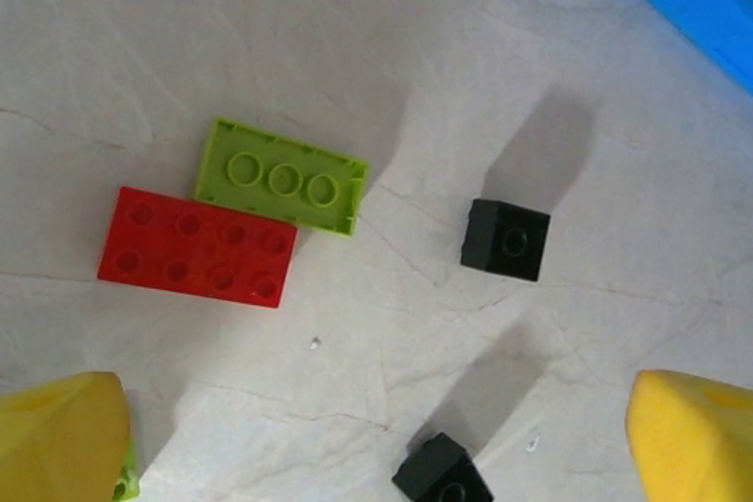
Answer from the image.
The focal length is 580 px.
Input: To keep clear of the lime-green brick @ (259, 173), which way should the gripper head, left or right, from the camera's view?
Output: right
Input: From which side of the photo should a sideways-moving cover start so that the black cube @ (441, 482) stays visible longer than the lime-green brick @ (259, 173), left or right?
Output: left
